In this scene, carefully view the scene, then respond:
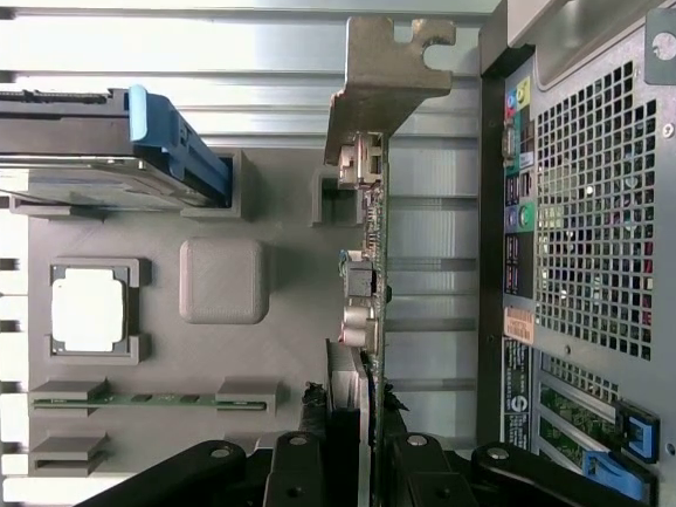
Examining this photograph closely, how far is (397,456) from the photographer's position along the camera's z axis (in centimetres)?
10.0

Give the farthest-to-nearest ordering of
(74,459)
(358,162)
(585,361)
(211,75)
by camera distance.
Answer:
(211,75), (74,459), (585,361), (358,162)

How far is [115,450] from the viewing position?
285 mm

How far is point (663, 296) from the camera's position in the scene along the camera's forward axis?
0.156 meters

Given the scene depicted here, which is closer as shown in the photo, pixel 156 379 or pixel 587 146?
pixel 587 146

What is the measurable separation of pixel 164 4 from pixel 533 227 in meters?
0.265

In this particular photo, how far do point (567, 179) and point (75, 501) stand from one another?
35.2 centimetres

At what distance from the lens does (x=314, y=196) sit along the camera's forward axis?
0.255 m

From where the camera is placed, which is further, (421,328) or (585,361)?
(421,328)

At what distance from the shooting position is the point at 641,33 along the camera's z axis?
166 mm

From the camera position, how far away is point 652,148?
16.5 cm

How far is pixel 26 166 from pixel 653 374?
0.221 m

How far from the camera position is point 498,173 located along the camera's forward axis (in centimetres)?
28.5

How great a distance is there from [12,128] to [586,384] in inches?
9.50

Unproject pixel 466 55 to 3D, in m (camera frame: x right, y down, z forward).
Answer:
(0.083, -0.128, 0.302)

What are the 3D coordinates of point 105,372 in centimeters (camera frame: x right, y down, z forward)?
(-14.6, 7.5, 28.4)

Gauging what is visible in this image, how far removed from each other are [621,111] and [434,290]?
154mm

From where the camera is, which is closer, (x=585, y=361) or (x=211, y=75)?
(x=585, y=361)

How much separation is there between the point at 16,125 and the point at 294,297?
0.183 meters

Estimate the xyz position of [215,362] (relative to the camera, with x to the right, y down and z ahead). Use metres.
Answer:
(-0.078, 0.069, 0.290)

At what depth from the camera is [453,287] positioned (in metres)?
0.303

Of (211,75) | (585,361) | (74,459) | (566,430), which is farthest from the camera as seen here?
(211,75)

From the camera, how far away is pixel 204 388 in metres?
0.289
